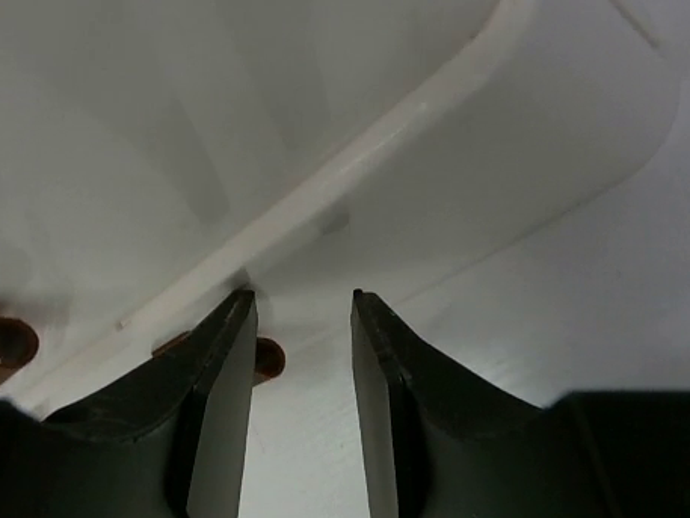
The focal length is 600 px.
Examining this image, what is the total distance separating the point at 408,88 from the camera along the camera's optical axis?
10.6 centimetres

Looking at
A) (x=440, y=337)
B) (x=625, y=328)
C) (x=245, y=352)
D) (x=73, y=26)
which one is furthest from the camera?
(x=440, y=337)

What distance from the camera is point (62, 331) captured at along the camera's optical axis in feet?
0.505

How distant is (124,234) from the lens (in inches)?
4.80

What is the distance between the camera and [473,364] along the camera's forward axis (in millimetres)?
175

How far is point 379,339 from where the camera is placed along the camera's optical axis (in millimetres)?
108

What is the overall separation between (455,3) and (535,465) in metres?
0.077

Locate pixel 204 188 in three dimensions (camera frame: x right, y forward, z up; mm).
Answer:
(-28, 117, 14)

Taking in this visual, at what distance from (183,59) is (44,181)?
3.5cm

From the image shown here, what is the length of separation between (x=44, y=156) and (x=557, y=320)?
128 mm

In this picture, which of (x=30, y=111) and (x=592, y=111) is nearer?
(x=30, y=111)

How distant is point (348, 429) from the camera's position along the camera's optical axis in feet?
0.666

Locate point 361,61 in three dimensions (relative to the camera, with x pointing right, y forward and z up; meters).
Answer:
(0.003, 0.098, 0.033)

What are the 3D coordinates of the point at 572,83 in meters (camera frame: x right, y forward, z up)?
(0.043, 0.114, 0.033)

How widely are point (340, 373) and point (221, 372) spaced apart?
11.9 centimetres

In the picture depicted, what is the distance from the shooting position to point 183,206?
0.393 feet

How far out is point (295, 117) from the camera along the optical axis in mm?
105

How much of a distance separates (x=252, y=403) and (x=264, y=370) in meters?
0.045

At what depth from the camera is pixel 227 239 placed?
0.136m

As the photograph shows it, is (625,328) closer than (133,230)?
No

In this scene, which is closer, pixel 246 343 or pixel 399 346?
pixel 399 346

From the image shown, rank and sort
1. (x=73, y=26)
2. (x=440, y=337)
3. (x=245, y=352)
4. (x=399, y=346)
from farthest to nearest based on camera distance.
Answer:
1. (x=440, y=337)
2. (x=245, y=352)
3. (x=399, y=346)
4. (x=73, y=26)

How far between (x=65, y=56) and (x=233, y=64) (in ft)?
0.081
